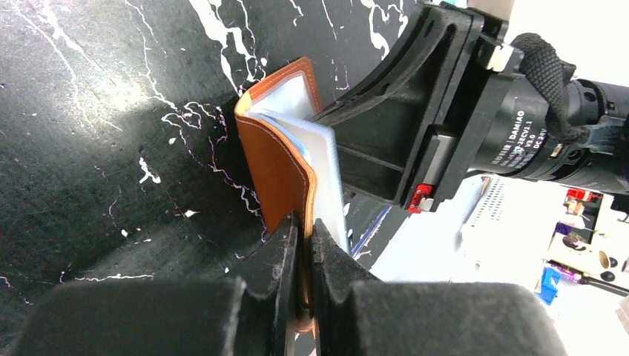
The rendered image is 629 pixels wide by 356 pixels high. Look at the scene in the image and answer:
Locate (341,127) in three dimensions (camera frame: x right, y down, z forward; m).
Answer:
(0.018, -0.029, 0.175)

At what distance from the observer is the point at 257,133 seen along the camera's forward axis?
5.98 inches

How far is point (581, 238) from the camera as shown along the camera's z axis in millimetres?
2630

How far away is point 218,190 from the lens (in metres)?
0.191

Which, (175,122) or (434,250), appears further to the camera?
(434,250)

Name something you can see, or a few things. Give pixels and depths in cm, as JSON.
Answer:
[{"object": "card holder", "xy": [274, 163], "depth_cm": 14.9}]

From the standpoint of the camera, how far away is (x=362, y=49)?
10.29 inches

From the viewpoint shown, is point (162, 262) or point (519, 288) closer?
point (519, 288)

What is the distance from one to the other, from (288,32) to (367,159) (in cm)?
9.4

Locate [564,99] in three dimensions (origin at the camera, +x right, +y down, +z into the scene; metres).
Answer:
(0.123, -0.039, 0.152)

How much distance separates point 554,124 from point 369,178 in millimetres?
94

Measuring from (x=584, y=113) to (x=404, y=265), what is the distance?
368 millimetres

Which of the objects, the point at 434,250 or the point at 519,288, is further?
the point at 434,250

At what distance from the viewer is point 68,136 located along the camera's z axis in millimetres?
128

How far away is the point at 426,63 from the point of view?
0.476 feet

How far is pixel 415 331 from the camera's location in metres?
0.030

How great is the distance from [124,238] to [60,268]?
1.07 inches

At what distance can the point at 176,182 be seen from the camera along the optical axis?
16.9 cm
